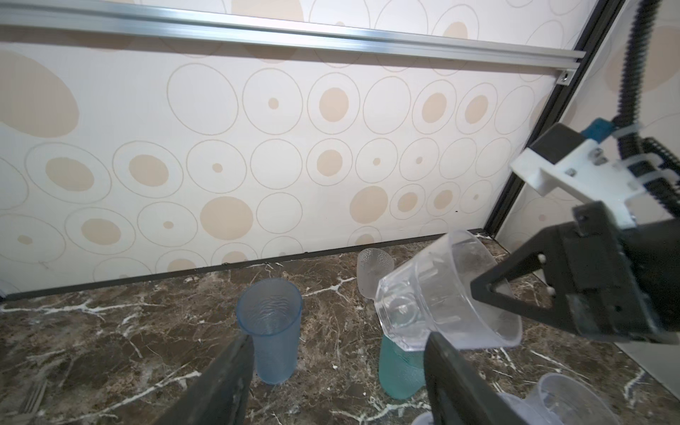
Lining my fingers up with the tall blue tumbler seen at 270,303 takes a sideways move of 10 cm left.
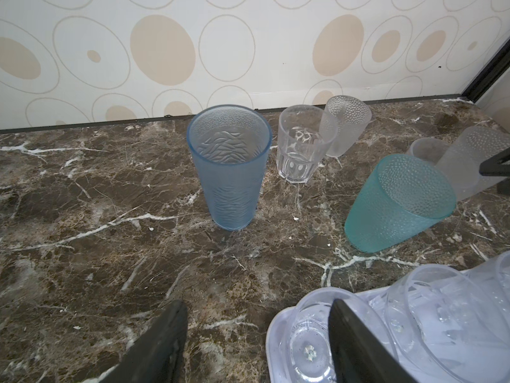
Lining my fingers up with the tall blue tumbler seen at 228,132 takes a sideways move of 3 cm left.
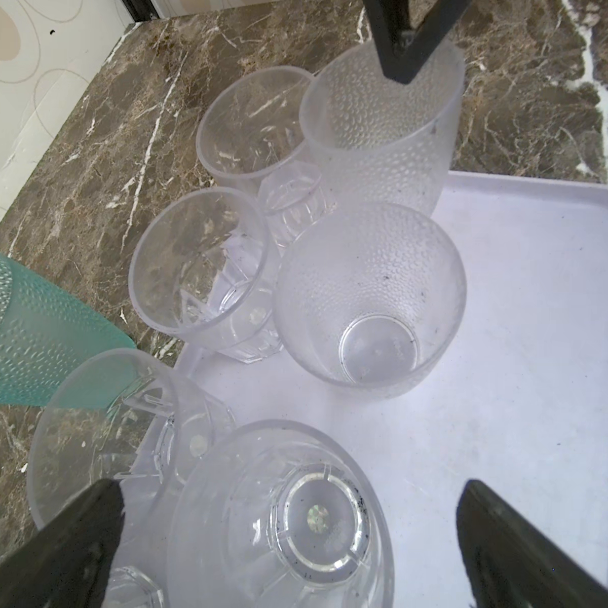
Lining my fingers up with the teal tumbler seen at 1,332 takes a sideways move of 15 cm left.
